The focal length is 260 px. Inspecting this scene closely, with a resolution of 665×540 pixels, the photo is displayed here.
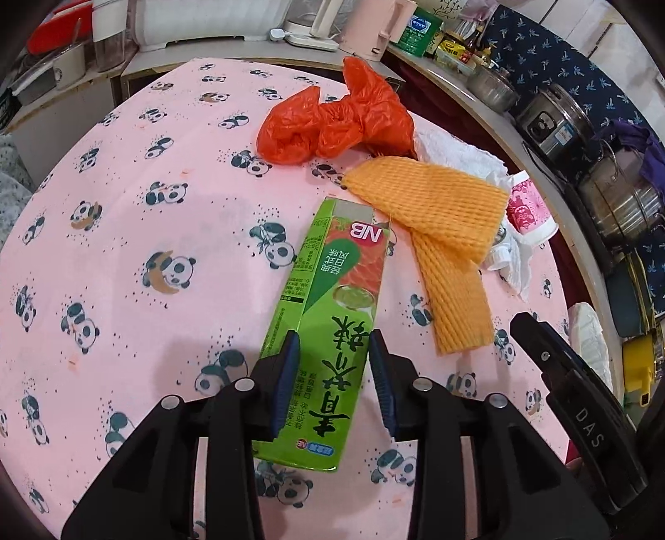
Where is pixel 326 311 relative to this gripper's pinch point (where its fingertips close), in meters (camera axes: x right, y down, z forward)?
(-0.003, -0.013, 0.003)

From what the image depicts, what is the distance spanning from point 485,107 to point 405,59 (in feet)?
0.914

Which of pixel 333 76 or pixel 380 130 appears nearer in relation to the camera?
pixel 380 130

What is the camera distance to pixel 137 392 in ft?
0.322

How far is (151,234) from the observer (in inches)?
5.53

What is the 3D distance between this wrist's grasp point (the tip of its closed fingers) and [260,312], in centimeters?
4.5

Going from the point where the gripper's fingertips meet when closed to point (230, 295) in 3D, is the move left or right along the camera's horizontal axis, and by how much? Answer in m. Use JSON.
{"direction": "left", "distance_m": 0.061}

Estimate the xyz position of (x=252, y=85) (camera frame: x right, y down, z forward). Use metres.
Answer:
(-0.108, -0.245, 0.263)

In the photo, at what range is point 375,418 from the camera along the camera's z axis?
13.2 centimetres

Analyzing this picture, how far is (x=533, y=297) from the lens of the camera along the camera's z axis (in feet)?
0.800

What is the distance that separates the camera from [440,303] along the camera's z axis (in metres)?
0.176

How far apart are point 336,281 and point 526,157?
0.646m

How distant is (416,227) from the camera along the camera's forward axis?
0.634ft

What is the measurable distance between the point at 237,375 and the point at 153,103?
31.6 cm

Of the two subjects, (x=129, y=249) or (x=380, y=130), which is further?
(x=380, y=130)

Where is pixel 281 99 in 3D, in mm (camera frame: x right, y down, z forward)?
(-64, -210, 261)

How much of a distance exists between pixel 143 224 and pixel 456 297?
0.766 feet

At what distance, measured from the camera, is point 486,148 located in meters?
0.480

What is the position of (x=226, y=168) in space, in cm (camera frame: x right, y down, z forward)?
(-8.6, -8.2, 18.3)

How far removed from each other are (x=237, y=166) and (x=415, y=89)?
695 millimetres

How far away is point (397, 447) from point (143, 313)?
0.570 feet

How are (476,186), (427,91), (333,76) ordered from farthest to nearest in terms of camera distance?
(427,91) > (333,76) > (476,186)

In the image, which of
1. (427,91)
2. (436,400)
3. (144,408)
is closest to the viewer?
(436,400)

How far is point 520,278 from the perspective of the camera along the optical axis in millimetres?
213

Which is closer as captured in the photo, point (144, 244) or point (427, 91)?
point (144, 244)

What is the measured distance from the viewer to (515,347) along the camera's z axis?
19.6cm

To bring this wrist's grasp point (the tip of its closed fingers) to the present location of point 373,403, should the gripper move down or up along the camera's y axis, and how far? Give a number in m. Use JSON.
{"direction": "down", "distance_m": 0.045}
